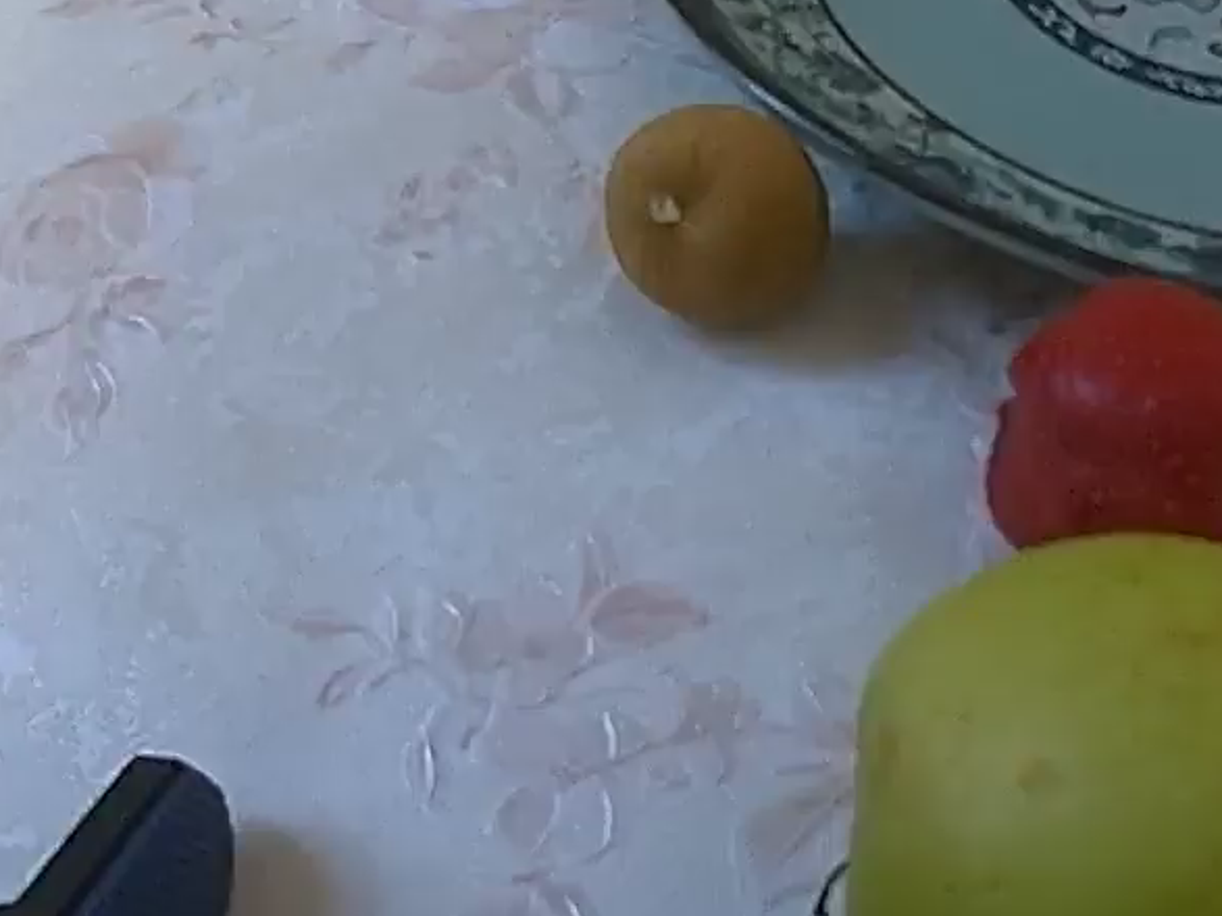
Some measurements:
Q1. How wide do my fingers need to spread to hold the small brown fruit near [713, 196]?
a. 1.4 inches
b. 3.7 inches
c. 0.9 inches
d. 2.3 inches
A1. c

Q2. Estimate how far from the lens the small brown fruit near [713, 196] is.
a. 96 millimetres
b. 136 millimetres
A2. b

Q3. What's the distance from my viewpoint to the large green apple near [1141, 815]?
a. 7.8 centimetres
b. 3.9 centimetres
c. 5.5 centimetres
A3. a

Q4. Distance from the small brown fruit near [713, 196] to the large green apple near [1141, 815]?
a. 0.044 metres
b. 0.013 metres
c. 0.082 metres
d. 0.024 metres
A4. c

